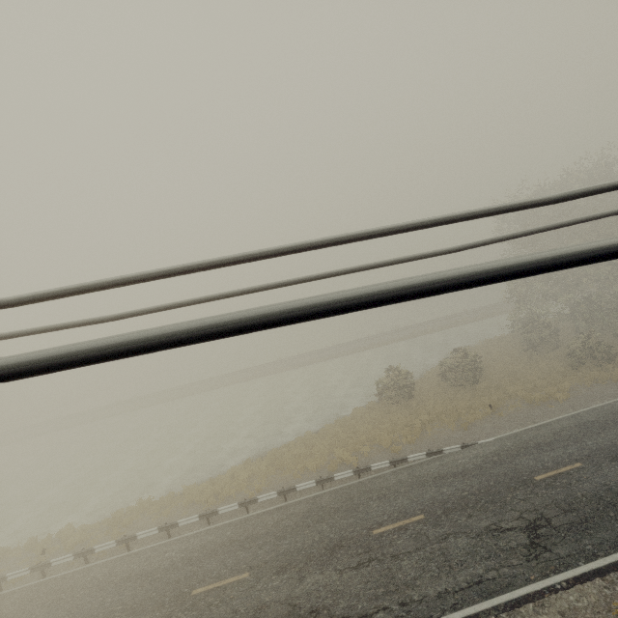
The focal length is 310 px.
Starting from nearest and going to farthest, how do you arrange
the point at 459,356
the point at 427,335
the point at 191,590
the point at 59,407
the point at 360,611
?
the point at 360,611 → the point at 191,590 → the point at 459,356 → the point at 427,335 → the point at 59,407

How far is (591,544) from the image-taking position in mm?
10203

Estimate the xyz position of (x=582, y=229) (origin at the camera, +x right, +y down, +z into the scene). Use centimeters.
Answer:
(2226, -648, 2512)

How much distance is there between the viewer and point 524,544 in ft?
35.1

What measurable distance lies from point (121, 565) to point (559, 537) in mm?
18248

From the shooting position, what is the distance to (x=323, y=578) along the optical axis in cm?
1122

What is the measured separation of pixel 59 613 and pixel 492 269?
20.1m

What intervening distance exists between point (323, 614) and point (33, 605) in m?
13.1

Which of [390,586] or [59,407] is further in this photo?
[59,407]

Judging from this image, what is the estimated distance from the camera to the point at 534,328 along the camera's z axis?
27.2 metres

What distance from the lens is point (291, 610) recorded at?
10.4 metres

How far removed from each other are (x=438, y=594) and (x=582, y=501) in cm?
678

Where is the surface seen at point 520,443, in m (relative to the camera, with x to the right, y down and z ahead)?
(10.91, 6.93, 15.90)

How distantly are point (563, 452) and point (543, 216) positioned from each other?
1993cm

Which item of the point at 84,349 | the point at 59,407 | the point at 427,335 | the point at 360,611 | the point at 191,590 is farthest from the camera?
the point at 59,407

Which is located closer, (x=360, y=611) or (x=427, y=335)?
(x=360, y=611)

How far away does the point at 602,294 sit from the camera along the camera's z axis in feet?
82.4

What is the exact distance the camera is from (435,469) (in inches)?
612

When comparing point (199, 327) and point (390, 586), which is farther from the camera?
point (390, 586)
